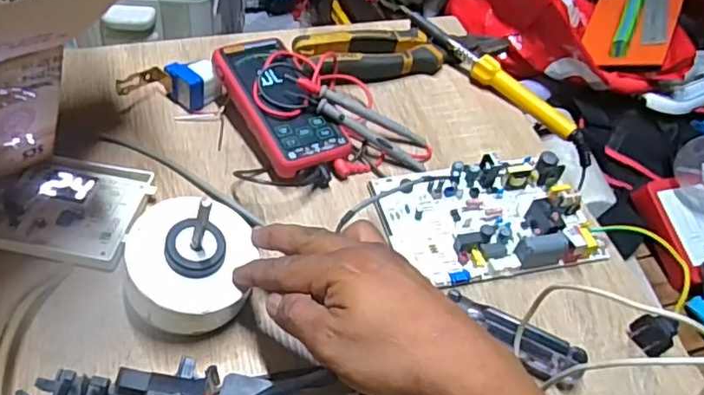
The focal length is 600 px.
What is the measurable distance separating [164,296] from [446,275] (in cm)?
21.3

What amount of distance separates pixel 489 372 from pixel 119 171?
0.337 m

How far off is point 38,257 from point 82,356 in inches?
3.60

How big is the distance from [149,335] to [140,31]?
822 mm

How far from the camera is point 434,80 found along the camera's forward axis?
64.0 cm

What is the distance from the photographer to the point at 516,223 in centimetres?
51.7

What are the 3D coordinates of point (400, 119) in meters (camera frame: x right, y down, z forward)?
(0.047, -0.077, 0.597)

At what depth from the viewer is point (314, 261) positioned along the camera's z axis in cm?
35.9

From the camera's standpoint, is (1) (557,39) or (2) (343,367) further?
(1) (557,39)

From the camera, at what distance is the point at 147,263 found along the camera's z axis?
393 mm

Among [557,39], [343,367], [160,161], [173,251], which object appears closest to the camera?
[343,367]

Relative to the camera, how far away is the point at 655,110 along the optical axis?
104.6 cm

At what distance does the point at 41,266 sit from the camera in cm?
43.9

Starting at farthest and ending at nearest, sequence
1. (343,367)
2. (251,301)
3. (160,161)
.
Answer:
(160,161)
(251,301)
(343,367)

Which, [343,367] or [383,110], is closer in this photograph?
[343,367]

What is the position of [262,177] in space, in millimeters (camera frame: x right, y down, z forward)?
(-79, -18, 529)

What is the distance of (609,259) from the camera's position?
1.669 feet

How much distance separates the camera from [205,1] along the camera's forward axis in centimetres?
107.9

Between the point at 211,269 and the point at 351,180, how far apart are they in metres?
0.179

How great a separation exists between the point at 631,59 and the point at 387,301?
867mm

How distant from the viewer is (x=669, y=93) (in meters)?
1.047

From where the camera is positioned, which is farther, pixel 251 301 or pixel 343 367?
pixel 251 301

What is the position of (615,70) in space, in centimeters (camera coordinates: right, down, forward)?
(43.1, -20.9, 102.7)
